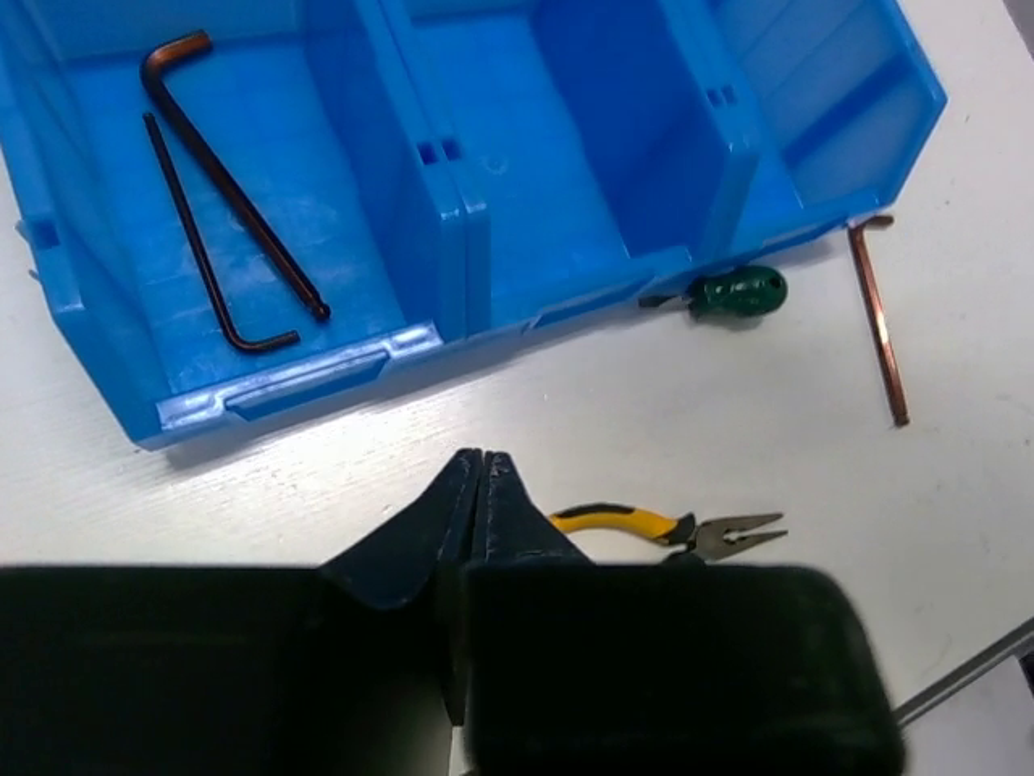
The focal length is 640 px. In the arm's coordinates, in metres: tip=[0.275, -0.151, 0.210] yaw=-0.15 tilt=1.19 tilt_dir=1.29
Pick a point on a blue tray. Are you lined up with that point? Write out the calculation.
Blue tray: at (277, 387)
Spot straight below the gripper: (384, 526)
Offset right in the picture ≈ -0.057 m
Offset up in the picture ≈ 0.054 m
Picture right, in the arm's axes = (cos(yaw), sin(yaw)) = (cos(-0.15), sin(-0.15)) = (0.989, -0.149)
Picture up, in the arm's axes = (-sin(yaw), cos(yaw)) = (0.149, 0.989)
Move = offset right × picture right + offset up × picture up = -0.057 × (0.989, -0.149) + 0.054 × (0.149, 0.989) = (-0.048, 0.062) m
Goal = tip + move = (0.275, -0.151) + (-0.048, 0.062) = (0.227, -0.089) m
Length of the move = √((-0.048)² + 0.062²) = 0.078 m
Lined up (within 0.02 m)? 0.078 ≥ 0.02, so no
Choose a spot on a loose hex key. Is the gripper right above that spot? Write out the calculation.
Loose hex key: at (881, 324)
Spot straight below the gripper: (384, 526)
Offset right in the picture ≈ 0.341 m
Offset up in the picture ≈ 0.150 m
Picture right, in the arm's axes = (cos(yaw), sin(yaw)) = (cos(-0.15), sin(-0.15)) = (0.989, -0.149)
Picture up, in the arm's axes = (-sin(yaw), cos(yaw)) = (0.149, 0.989)
Move = offset right × picture right + offset up × picture up = 0.341 × (0.989, -0.149) + 0.150 × (0.149, 0.989) = (0.360, 0.098) m
Goal = tip + move = (0.275, -0.151) + (0.360, 0.098) = (0.635, -0.053) m
Length of the move = √(0.360² + 0.098²) = 0.373 m
Lined up (within 0.02 m)? 0.373 ≥ 0.02, so no
